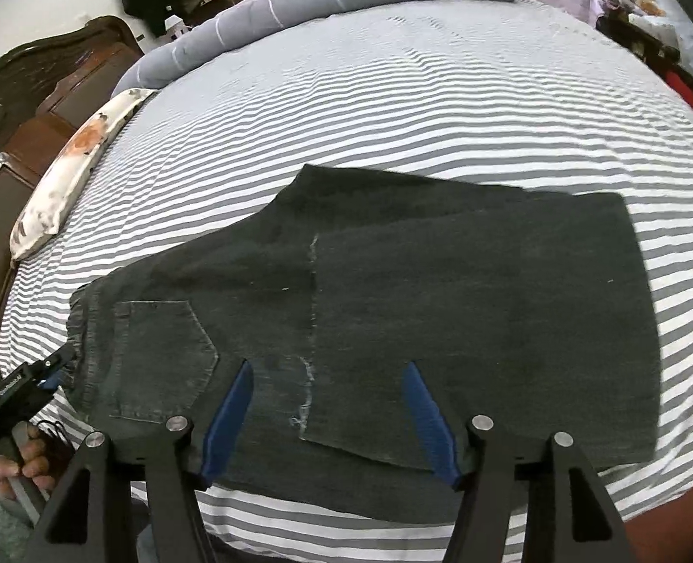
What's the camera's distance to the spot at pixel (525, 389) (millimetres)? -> Around 142 millimetres
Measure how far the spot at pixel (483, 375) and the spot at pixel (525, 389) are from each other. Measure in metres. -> Around 0.028 metres
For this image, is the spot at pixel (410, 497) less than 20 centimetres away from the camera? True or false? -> True
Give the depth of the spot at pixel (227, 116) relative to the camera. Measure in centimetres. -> Around 38.3 centimetres
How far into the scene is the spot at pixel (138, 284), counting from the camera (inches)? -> Around 9.9 inches
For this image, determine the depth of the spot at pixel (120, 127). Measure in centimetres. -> Around 62.0 centimetres
